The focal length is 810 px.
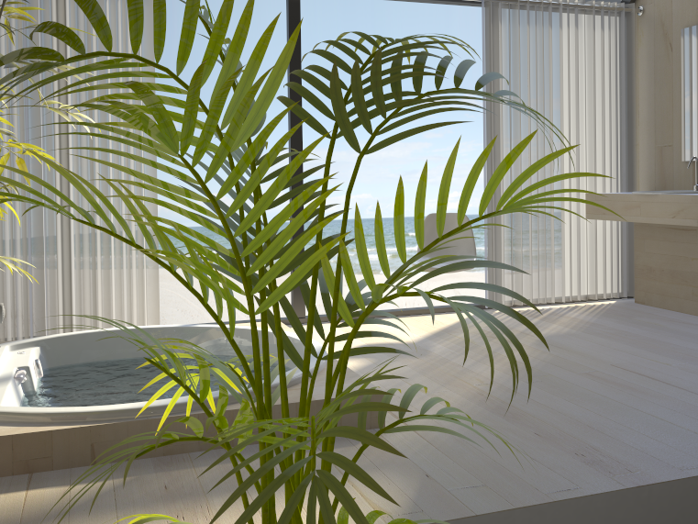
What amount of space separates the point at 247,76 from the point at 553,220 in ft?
15.1

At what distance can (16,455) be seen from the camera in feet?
8.42

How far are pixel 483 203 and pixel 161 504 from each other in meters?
1.51

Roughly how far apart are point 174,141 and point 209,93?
14441mm

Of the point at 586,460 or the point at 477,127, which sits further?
the point at 477,127

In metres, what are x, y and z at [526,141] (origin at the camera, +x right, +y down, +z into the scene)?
(0.25, -0.17, 1.12)

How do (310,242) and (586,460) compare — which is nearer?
(586,460)

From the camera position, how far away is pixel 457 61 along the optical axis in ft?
50.4

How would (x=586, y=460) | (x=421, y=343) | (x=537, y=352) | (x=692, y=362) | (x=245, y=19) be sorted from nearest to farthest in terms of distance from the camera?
(x=245, y=19) → (x=586, y=460) → (x=692, y=362) → (x=537, y=352) → (x=421, y=343)

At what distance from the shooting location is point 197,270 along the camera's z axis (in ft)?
3.85

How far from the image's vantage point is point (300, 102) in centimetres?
496

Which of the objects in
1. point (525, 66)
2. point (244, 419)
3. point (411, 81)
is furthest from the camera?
point (411, 81)

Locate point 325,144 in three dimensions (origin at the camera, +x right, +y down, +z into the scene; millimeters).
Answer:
(-454, -2234, 15363)

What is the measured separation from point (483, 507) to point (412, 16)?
46.4 ft

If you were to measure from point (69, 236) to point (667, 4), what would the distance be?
4.07 metres

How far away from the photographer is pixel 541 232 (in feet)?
17.8

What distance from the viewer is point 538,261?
5421 millimetres

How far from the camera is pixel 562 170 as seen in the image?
5416 millimetres

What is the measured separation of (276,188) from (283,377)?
374 mm

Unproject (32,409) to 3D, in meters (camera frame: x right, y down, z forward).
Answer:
(-1.01, 0.47, 2.70)

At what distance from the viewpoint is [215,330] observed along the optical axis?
4140 millimetres

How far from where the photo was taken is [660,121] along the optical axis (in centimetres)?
542

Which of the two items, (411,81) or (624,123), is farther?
(411,81)
